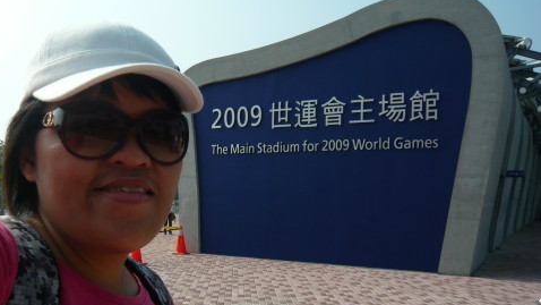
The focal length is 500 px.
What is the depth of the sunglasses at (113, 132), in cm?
53.5
